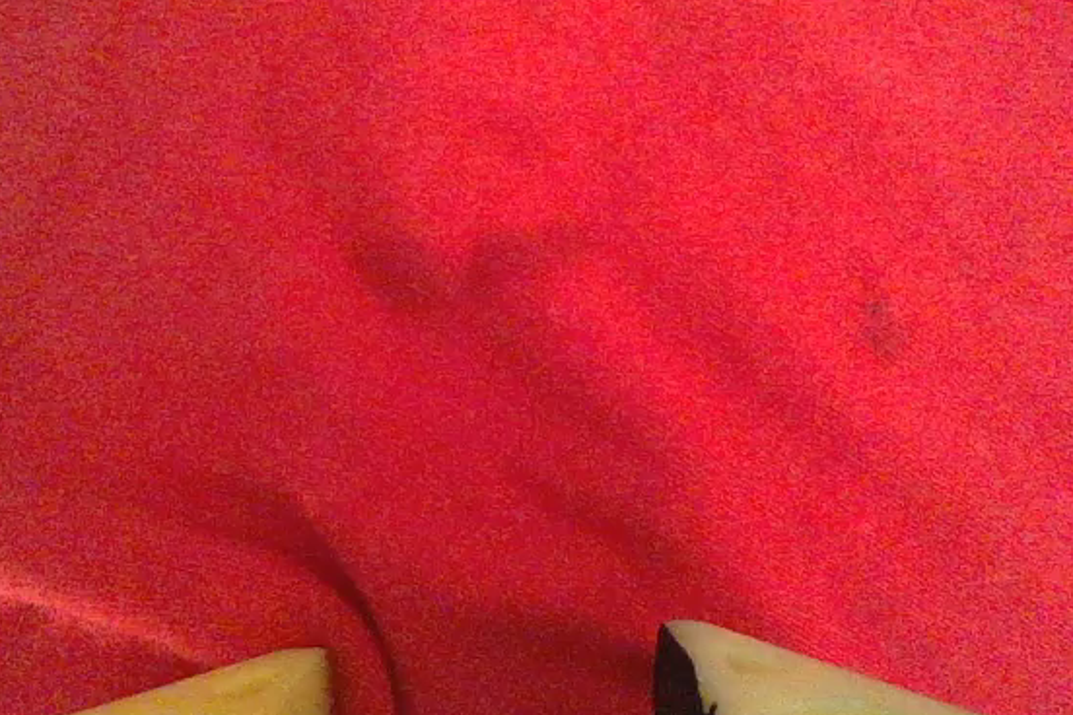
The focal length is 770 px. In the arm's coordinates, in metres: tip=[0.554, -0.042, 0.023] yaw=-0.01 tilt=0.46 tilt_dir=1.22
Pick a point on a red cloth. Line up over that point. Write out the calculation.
Red cloth: pixel (455, 302)
Going straight down, the gripper lands at: (488, 654)
Offset right in the image ≈ -0.003 m
Offset up in the image ≈ 0.045 m
Image right, in the arm's axes = (cos(yaw), sin(yaw)) = (cos(-0.01), sin(-0.01)) = (1.000, -0.010)
Image up, in the arm's axes = (-sin(yaw), cos(yaw)) = (0.010, 1.000)
Move = offset right · image right + offset up · image up = -0.003 · (1.000, -0.010) + 0.045 · (0.010, 1.000) = (-0.003, 0.045) m
Goal = tip + move = (0.554, -0.042) + (-0.003, 0.045) = (0.551, 0.003) m
Distance to move = √((-0.003)² + 0.045²) = 0.045 m
Lined up before moving (within 0.02 m)? 0.045 ≥ 0.02, so no
